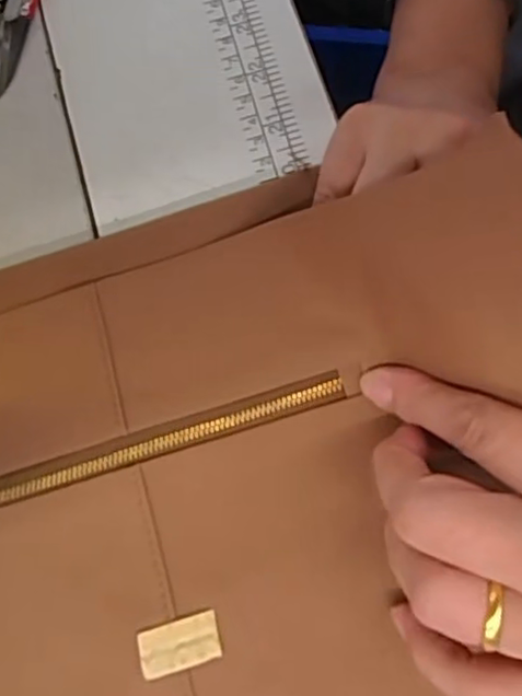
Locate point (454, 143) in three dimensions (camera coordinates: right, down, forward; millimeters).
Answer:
(68, -74, 229)

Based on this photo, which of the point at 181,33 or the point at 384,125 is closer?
the point at 384,125

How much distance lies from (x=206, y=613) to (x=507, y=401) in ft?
0.421

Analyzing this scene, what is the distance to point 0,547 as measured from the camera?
0.265 meters

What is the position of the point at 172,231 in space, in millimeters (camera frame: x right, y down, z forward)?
(-37, -50, 269)

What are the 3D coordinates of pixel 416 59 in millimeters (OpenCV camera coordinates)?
(71, -133, 286)

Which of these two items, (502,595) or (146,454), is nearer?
(502,595)

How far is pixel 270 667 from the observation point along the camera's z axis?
0.259 m

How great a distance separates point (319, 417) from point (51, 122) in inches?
6.65

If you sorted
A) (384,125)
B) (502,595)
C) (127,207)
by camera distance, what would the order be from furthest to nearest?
(127,207) → (384,125) → (502,595)

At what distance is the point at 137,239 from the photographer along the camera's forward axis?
0.269 m

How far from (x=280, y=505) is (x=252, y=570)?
24 mm

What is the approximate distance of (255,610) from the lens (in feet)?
0.855

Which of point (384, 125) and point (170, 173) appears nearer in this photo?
point (384, 125)

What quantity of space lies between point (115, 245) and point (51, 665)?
0.153 m

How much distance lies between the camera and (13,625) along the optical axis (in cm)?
26.4

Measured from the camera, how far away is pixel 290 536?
26.3 centimetres

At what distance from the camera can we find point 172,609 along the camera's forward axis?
26.0cm

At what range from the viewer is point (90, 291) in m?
0.267

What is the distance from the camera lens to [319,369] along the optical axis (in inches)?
10.28

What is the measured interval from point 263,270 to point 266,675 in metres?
0.140

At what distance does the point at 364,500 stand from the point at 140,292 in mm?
115

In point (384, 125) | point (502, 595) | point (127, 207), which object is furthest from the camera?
point (127, 207)
